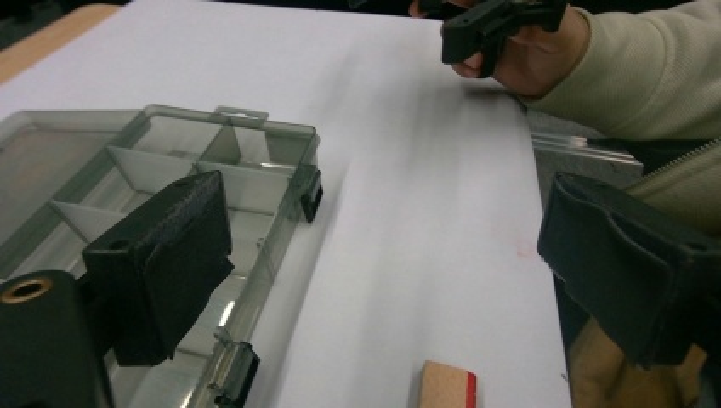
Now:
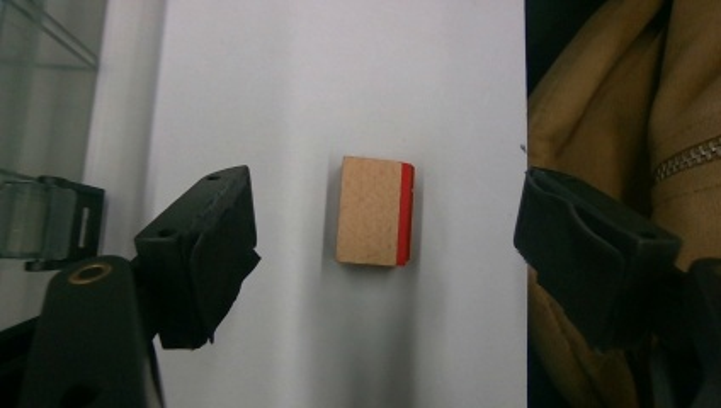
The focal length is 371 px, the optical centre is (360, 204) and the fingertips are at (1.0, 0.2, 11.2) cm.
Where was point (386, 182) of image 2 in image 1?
[456, 384]
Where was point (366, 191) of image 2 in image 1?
[441, 388]
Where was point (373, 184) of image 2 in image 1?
[446, 384]
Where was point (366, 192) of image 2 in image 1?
[441, 390]
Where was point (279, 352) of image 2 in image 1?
out of view
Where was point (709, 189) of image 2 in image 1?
out of view
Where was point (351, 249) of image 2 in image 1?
out of view
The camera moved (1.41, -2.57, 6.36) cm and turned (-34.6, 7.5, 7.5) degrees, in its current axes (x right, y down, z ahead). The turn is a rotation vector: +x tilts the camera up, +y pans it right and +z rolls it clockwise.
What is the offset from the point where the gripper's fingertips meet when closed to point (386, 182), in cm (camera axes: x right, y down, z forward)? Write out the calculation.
In image 1: (456, 384)
Lens distortion: small
With the camera's turn undone = (456, 384) rotated by (34.6, -7.5, -7.5) degrees = (405, 137)
Parallax in y = 137 - 182 = -45 px
Pixels from centre = 137 - 204 = -67 px
Depth = (focal length * move down - pixels from centre * move ahead) / parallax = (371 * (-2.57) - (-67) * 6.36) / (-45) = (-953.47 - (-426.12)) / (-45) = -527.35 / (-45) = 11.7 cm
Right of the camera = (x - centre x) * depth / focal length = (386 - 360) * 11.7 / 371 = 0.8 cm
Down from the camera = (y - centre y) * depth / focal length = (182 - 204) * 11.7 / 371 = -0.7 cm
Offset = (right, down, depth) - fingertips = (0.8, -0.7, 11.7) - (1.0, 0.2, 11.2) = (-0.2, -0.9, 0.5) cm
Between the fingers? maybe
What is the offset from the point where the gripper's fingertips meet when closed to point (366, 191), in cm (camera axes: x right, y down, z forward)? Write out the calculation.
In image 1: (441, 388)
Lens distortion: small
With the camera's turn undone = (441, 388) rotated by (34.6, -7.5, -7.5) degrees = (392, 142)
Parallax in y = 142 - 191 = -49 px
Pixels from centre = 142 - 204 = -62 px
Depth = (focal length * move down - pixels from centre * move ahead) / parallax = (371 * (-2.57) - (-62) * 6.36) / (-49) = (-953.47 - (-394.32)) / (-49) = -559.15 / (-49) = 11.4 cm
Right of the camera = (x - centre x) * depth / focal length = (366 - 360) * 11.4 / 371 = 0.2 cm
Down from the camera = (y - centre y) * depth / focal length = (191 - 204) * 11.4 / 371 = -0.4 cm
Offset = (right, down, depth) - fingertips = (0.2, -0.4, 11.4) - (1.0, 0.2, 11.2) = (-0.8, -0.6, 0.2) cm
Between the fingers? yes
